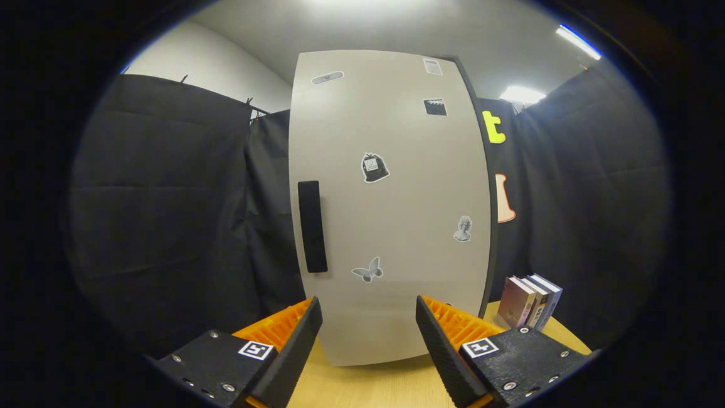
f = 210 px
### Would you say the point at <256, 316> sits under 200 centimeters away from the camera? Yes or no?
yes

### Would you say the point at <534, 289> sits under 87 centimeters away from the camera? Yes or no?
yes

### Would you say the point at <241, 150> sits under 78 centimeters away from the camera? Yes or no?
no

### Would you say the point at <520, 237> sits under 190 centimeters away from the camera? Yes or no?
yes

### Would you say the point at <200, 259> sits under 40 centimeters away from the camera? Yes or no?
no

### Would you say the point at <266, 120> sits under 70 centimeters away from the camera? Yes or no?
no

